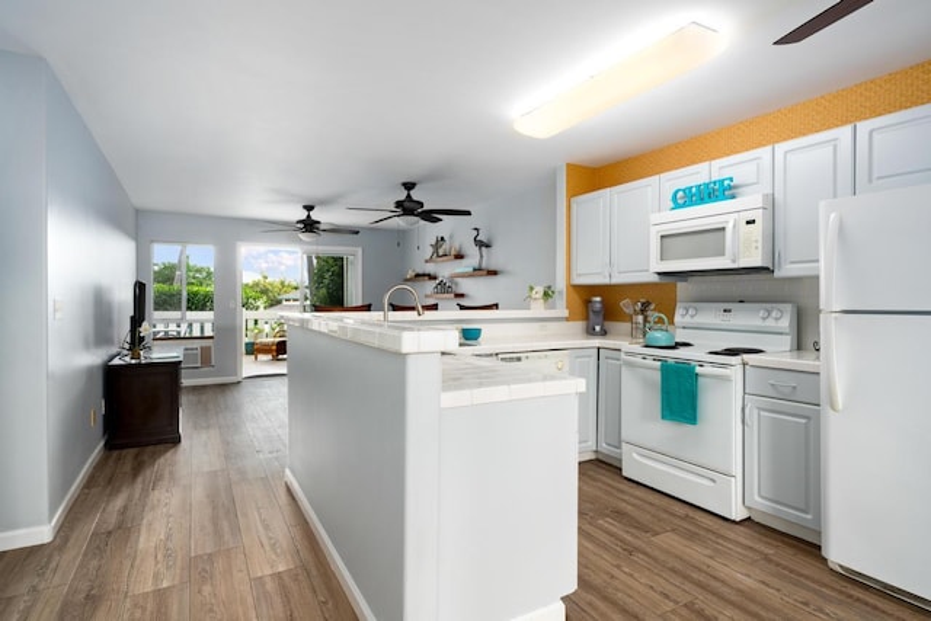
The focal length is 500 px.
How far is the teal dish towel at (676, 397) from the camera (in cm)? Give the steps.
Edges: (679, 361), (679, 423)
Actual span: about 36.3 cm
Apparent span = 423 - 361 = 62 px
Distance from the camera = focal length * actual span / apparent span = 500 * 36.3 / 62 = 292.7 cm
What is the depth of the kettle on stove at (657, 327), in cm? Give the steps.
Edges: (659, 312), (659, 348)
Actual span: about 23.5 cm
Apparent span = 348 - 312 = 36 px
Distance from the camera = focal length * actual span / apparent span = 500 * 23.5 / 36 = 326.4 cm
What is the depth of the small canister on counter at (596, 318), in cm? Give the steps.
Edges: (596, 296), (596, 336)
Actual span: about 34.5 cm
Apparent span = 336 - 296 = 40 px
Distance from the camera = focal length * actual span / apparent span = 500 * 34.5 / 40 = 431.2 cm
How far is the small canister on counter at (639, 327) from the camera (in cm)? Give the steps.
Edges: (638, 312), (638, 342)
Actual span: about 23.4 cm
Apparent span = 342 - 312 = 30 px
Distance from the camera = focal length * actual span / apparent span = 500 * 23.4 / 30 = 390.0 cm
